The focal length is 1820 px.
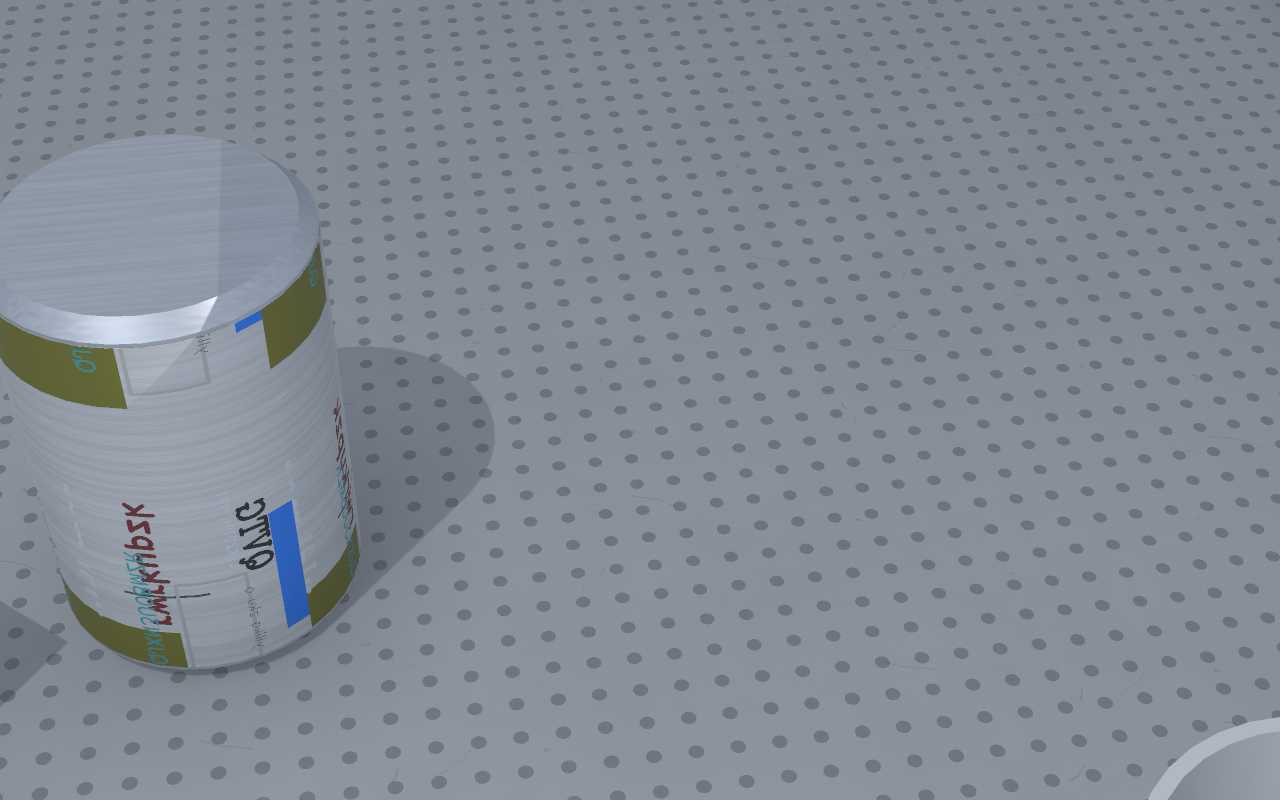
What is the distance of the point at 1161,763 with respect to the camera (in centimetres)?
42.5

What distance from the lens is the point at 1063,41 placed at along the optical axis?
0.666m

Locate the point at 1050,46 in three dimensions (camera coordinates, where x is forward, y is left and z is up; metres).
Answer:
(0.664, -0.149, 0.129)

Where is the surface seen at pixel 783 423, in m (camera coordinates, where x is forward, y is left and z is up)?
(0.511, -0.040, -0.007)

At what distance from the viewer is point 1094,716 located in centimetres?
43.5

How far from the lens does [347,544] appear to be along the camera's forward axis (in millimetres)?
450

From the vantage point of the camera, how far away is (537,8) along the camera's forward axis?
679 mm

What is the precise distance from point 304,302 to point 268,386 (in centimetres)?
2.0

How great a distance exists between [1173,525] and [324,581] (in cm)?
22.2

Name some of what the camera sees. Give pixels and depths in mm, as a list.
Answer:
- can (180, 396): 381 mm

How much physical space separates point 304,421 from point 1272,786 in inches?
8.50

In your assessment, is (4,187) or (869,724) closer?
(869,724)

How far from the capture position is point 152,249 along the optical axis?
0.386m

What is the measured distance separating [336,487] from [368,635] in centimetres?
4.1

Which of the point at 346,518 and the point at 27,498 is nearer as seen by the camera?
the point at 346,518

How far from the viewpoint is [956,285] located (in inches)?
21.98

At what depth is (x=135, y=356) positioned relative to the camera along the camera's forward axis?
14.62 inches

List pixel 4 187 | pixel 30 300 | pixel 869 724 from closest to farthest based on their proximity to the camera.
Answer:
pixel 30 300
pixel 869 724
pixel 4 187
